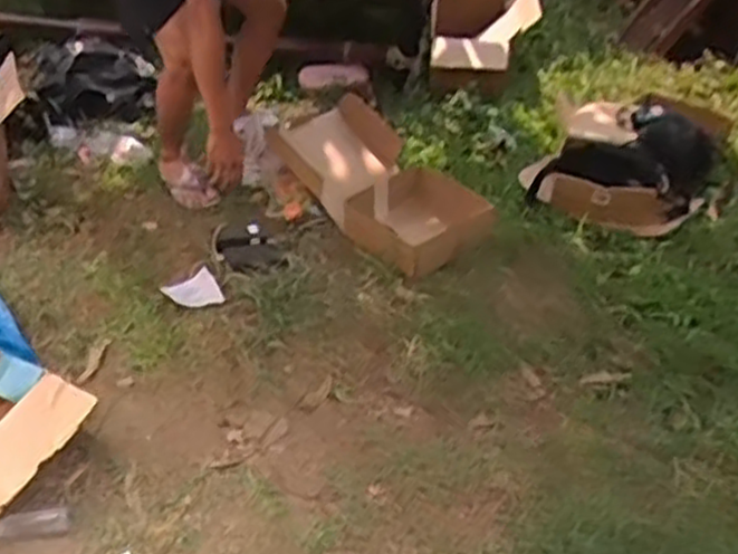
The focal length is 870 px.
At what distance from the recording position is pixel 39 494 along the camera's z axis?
1.33 metres

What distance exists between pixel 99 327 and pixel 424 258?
0.67 metres

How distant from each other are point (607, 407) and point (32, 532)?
0.95 metres

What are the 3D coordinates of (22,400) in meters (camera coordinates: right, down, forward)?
(-0.556, 0.198, 1.387)

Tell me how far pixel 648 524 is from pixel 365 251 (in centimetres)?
83.5

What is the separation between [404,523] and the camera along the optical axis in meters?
1.34

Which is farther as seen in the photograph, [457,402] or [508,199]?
[508,199]

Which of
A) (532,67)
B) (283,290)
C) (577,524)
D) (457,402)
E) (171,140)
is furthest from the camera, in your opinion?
(532,67)

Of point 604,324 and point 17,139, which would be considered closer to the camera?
point 604,324

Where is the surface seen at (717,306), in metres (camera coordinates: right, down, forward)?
(0.669, 0.057, 1.694)

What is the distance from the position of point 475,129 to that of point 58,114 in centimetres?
106.1

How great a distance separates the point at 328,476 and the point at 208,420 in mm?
238

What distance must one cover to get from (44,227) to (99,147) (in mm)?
336

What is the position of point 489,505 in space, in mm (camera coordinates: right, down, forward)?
(188, 355, 1356)

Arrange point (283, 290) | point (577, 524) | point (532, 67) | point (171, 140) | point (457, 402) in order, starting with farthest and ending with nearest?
1. point (532, 67)
2. point (171, 140)
3. point (283, 290)
4. point (457, 402)
5. point (577, 524)

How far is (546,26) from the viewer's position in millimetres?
2590

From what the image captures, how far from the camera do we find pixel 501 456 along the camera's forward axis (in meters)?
1.45

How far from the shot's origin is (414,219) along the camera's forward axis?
1.91m

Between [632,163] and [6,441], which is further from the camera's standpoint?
[632,163]

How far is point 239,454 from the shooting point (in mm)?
1446

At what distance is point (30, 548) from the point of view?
1280mm

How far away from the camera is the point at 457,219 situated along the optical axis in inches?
74.30

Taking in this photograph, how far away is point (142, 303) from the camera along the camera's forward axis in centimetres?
171.7
